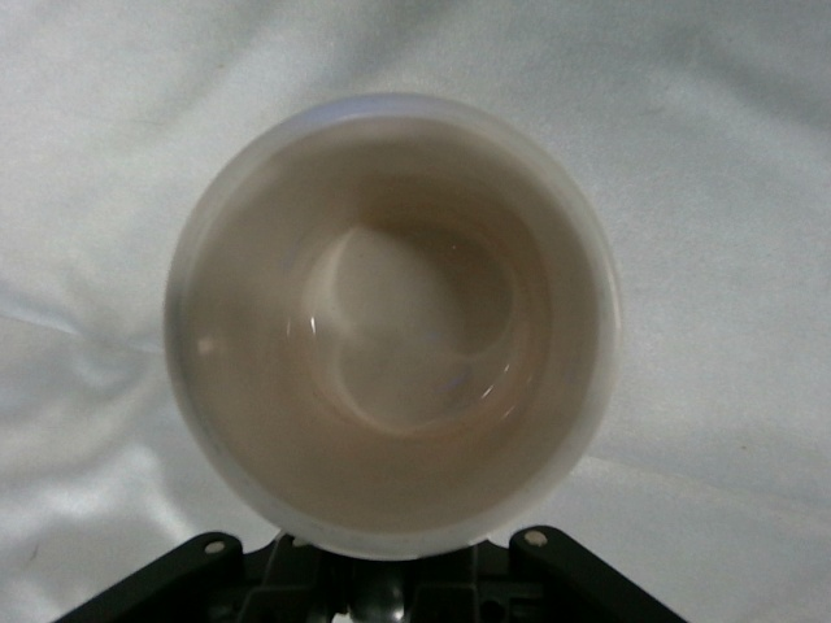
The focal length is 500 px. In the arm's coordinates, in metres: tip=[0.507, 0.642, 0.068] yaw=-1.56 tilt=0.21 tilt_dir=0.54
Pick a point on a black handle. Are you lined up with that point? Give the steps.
Black handle: at (387, 595)
Going straight down, the gripper lands at: (385, 496)
Error right in the image ≈ 0.010 m
Error up in the image ≈ -0.004 m
Image right, in the arm's axes = (cos(yaw), sin(yaw)) = (cos(-1.56), sin(-1.56)) = (0.011, -1.000)
Image up, in the arm's axes = (-sin(yaw), cos(yaw)) = (1.000, 0.011)
Move = error right × image right + error up × image up = 0.010 × (0.011, -1.000) + (-0.004) × (1.000, 0.011) = (-0.004, -0.010) m
Target = tip + move = (0.507, 0.642) + (-0.004, -0.010) = (0.503, 0.632) m
Length of the move = √((-0.004)² + (-0.010)²) = 0.011 m
Lined up (within 0.02 m)? 0.011 < 0.02, so yes
